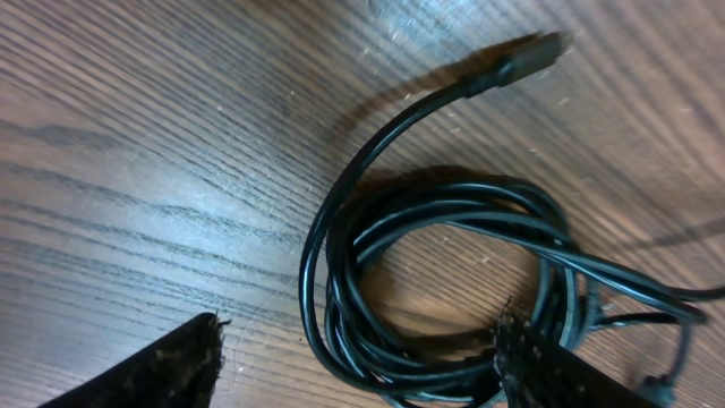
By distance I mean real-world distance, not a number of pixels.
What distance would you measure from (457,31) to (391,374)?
0.436ft

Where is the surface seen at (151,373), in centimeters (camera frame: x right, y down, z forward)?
(-3.8, 3.0, 6.5)

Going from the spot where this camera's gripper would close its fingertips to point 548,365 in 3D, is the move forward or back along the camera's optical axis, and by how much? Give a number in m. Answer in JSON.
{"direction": "back", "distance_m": 0.025}

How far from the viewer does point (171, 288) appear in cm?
15.4

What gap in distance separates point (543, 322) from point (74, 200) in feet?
0.63

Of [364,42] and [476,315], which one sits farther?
[476,315]

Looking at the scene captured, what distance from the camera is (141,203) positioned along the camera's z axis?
0.444 ft

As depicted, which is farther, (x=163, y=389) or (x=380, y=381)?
(x=380, y=381)

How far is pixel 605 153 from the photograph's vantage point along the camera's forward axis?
0.460 feet

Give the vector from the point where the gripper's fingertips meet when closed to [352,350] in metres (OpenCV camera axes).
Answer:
(-0.003, 0.025, 0.052)

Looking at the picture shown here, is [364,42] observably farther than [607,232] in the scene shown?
No

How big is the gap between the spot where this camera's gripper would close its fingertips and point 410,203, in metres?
0.06

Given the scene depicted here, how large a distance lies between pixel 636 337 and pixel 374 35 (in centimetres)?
19.8

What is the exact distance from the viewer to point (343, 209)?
138 mm

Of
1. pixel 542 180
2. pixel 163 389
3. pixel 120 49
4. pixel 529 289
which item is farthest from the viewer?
pixel 529 289

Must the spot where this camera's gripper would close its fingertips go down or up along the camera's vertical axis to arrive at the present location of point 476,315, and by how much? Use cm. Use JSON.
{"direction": "down", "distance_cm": 1.9}

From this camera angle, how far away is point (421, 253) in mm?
155

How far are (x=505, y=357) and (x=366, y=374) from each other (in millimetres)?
80

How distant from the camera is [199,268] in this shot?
0.15m

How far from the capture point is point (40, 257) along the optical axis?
0.14m

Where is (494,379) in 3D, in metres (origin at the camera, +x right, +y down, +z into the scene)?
(0.058, 0.077, 0.162)

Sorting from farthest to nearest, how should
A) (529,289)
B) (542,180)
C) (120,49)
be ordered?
(529,289), (542,180), (120,49)

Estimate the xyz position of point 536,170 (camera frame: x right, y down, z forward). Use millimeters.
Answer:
(66, -13, 141)

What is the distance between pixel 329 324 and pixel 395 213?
53 mm

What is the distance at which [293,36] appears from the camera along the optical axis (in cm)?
11.4

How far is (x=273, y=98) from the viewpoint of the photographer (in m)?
0.12

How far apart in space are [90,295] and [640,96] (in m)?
0.23
